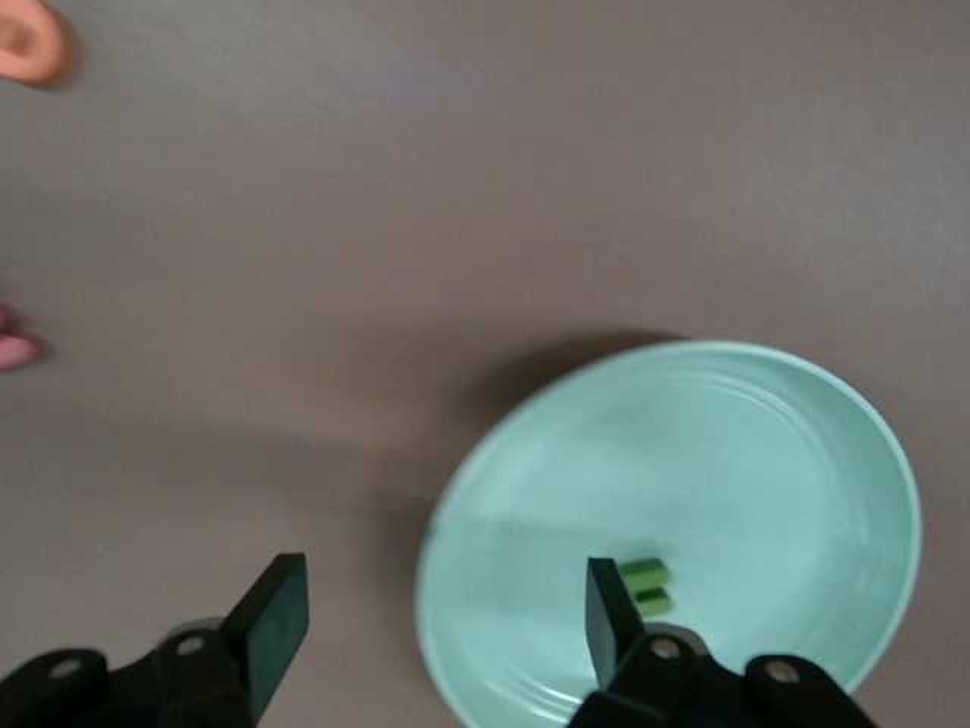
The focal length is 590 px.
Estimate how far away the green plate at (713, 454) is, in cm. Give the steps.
Actual size ≈ 19.0 cm
Edge pixels: (418, 559), (918, 498)
Apparent size = √((918 - 418)² + (559 - 498)²) = 504 px
Depth = focal length · actual size / apparent size = 590 · 19.0 / 504 = 22.2 cm
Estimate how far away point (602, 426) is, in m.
0.225
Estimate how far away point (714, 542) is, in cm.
24.6
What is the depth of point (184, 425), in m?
0.218
